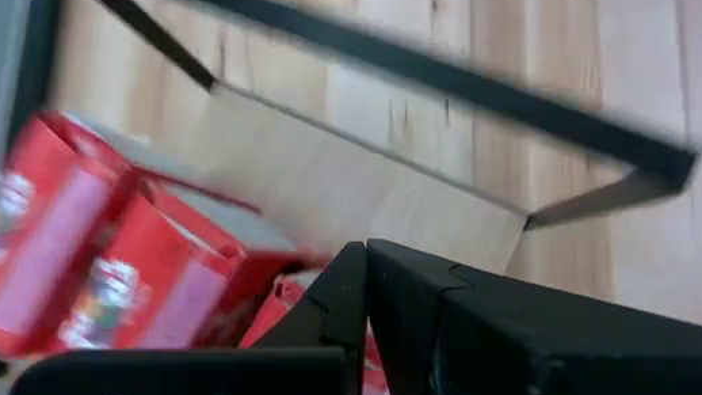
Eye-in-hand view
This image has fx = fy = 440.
Tell me the depth offset from the point at (x=197, y=247) to the point at (x=283, y=105). 18.7 centimetres
How much extra depth does the point at (x=508, y=16) have over the point at (x=492, y=213)? 6.4 centimetres
Which is closer to the camera if you compare the point at (x=603, y=293) and the point at (x=79, y=280)? The point at (x=79, y=280)
How far away from the viewer does the point at (x=636, y=132) sit? 9.8 centimetres
distance from the point at (x=79, y=280) to the point at (x=603, y=293)? 26.6 centimetres
